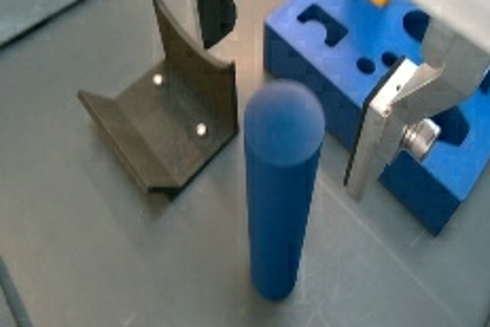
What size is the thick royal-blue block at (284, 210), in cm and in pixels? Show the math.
Actual size ≈ 14.5 cm
Edges: (284, 81), (284, 296)
Size in pixels = 296 − 81 = 215 px
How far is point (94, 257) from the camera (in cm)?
28.9
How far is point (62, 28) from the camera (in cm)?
41.9
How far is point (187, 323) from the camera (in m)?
0.27
